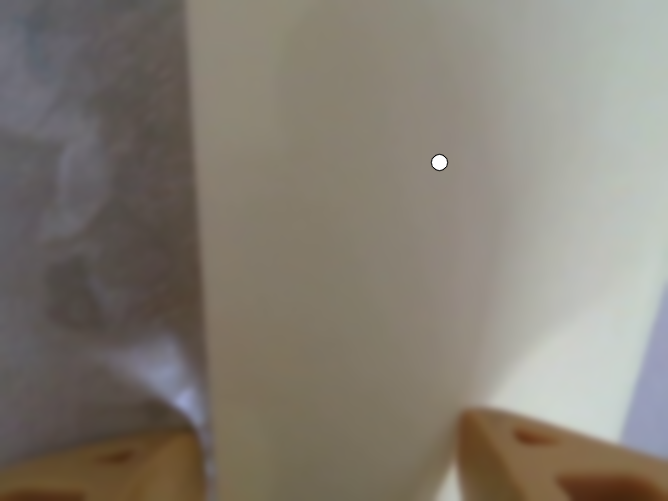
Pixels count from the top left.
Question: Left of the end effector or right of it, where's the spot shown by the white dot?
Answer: Relative to the gripper, the spot shown by the white dot is on the right.

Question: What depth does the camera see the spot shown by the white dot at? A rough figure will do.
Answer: The estimated depth of the spot shown by the white dot from the camera is 3 inches.

